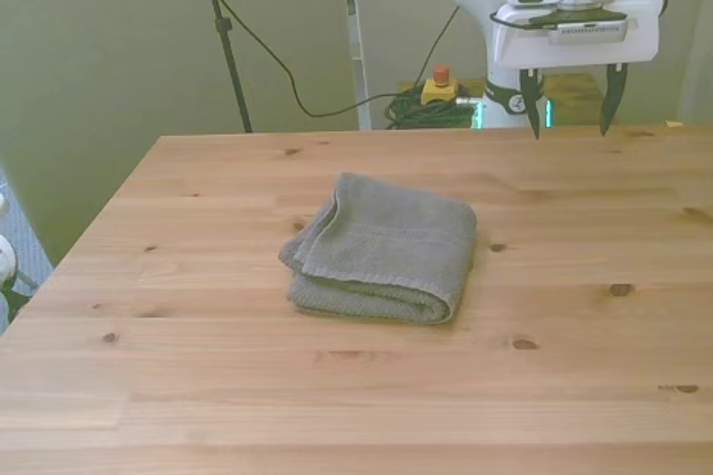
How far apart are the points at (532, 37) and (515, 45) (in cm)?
2.1
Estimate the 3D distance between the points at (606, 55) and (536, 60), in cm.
8.4
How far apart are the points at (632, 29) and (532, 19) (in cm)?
12.2
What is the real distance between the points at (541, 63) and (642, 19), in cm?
12.5
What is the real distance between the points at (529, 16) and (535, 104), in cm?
11.7
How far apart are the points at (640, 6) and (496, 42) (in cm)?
16.9
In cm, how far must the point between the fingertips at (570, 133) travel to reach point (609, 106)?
6.1
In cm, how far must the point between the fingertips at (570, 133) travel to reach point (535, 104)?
6.9
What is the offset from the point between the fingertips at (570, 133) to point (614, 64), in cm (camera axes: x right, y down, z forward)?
4.1, -8.0, -5.4
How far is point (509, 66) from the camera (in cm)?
72.8
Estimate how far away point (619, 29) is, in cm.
71.0
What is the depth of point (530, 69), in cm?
73.7
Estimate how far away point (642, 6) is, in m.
0.696
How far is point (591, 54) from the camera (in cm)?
72.2
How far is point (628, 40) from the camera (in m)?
0.715
